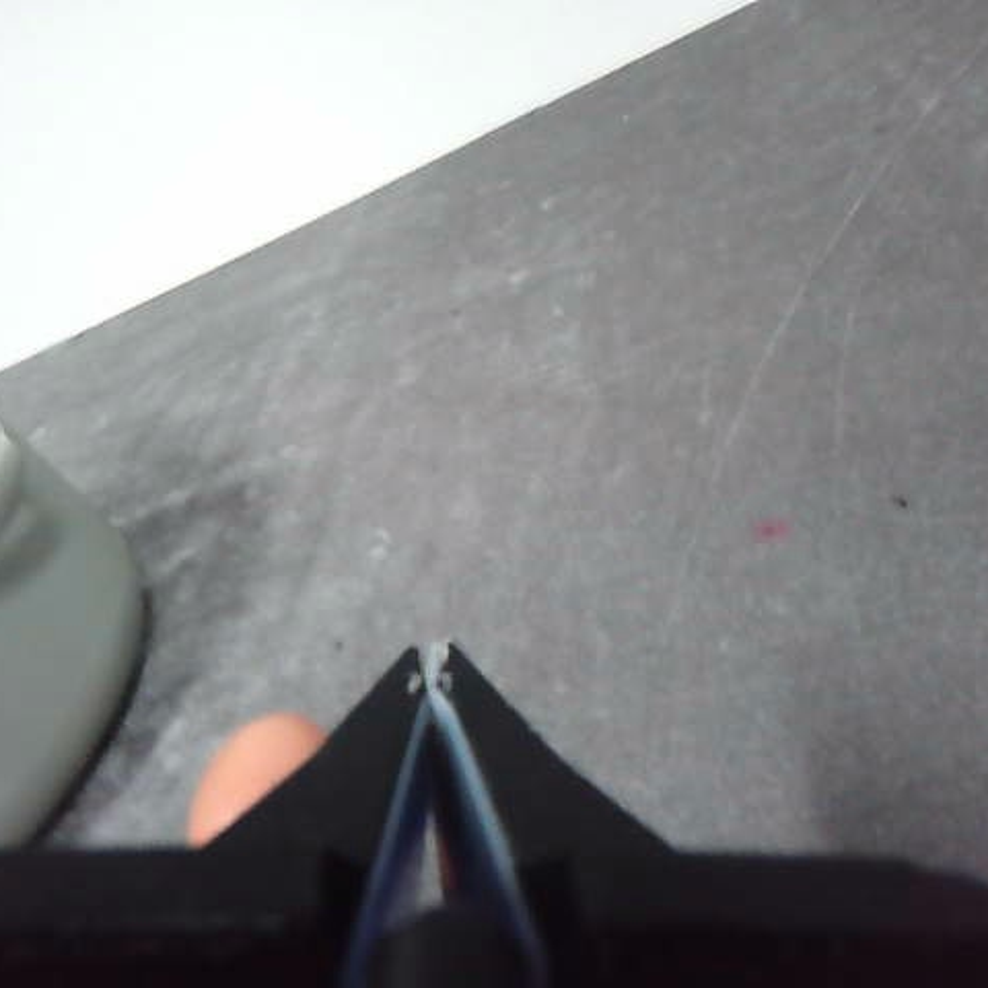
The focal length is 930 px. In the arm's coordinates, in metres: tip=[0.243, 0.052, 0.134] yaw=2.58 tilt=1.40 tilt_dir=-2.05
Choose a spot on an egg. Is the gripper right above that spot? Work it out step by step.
Egg: at (254, 772)
Spot straight below the gripper: below the picture
Offset right in the picture ≈ -0.064 m
Offset up in the picture ≈ 0.040 m
Picture right, in the arm's axes = (cos(yaw), sin(yaw)) = (cos(2.58), sin(2.58)) = (-0.846, 0.533)
Picture up, in the arm's axes = (-sin(yaw), cos(yaw)) = (-0.533, -0.846)
Move = offset right × picture right + offset up × picture up = -0.064 × (-0.846, 0.533) + 0.040 × (-0.533, -0.846) = (0.033, -0.068) m
New position = tip + move = (0.243, 0.052) + (0.033, -0.068) = (0.276, -0.016) m
Length of the move = √(0.033² + (-0.068)²) = 0.076 m
Lined up (within 0.02 m)? 0.076 ≥ 0.02, so no
